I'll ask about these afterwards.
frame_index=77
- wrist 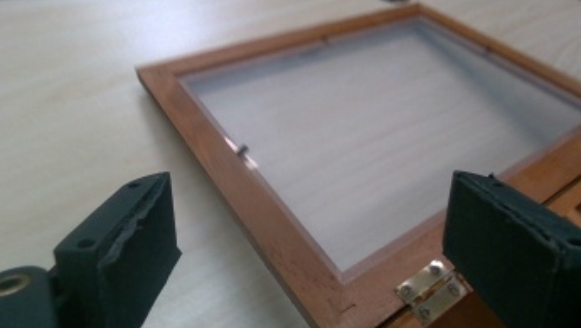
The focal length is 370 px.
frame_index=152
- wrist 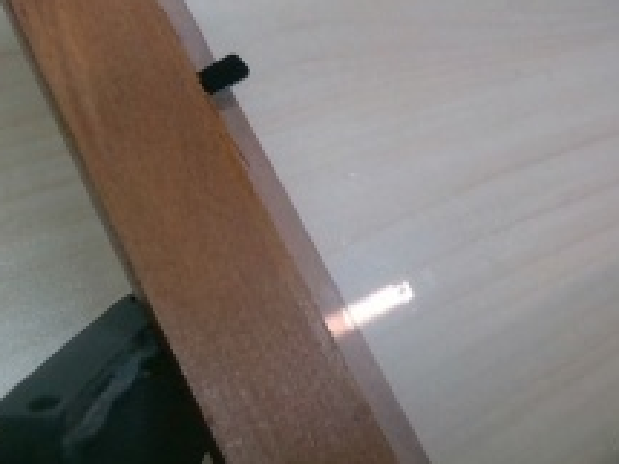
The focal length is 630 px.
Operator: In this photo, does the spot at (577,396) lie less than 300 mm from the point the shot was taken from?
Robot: yes
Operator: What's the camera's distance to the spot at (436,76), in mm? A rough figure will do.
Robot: 168 mm
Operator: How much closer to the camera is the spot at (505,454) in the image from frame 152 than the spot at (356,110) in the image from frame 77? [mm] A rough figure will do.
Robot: 137 mm
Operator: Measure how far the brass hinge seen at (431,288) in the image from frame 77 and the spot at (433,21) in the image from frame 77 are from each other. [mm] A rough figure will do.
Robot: 291 mm
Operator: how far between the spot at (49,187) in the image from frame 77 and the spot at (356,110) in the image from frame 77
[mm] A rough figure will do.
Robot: 195 mm
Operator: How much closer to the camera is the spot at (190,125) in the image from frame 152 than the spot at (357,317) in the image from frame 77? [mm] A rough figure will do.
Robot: 43 mm
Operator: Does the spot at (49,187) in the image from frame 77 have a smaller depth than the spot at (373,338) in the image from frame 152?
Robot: no
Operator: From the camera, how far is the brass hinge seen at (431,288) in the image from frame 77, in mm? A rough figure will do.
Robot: 142 mm
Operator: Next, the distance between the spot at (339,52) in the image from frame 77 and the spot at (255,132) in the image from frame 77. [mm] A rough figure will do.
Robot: 115 mm
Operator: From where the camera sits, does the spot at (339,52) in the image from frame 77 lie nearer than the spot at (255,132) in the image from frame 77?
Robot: no
